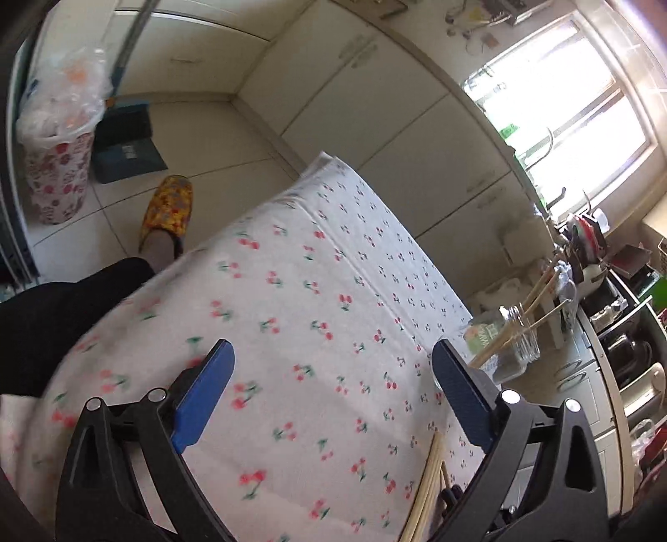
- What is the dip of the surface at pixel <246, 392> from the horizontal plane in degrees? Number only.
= 0
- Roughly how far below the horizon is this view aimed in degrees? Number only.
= 34
